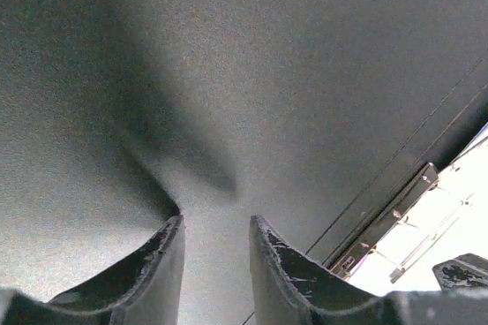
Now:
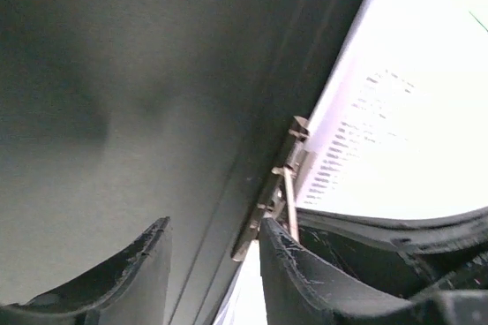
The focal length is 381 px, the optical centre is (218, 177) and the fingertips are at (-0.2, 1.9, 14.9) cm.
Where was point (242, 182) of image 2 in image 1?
[354, 215]
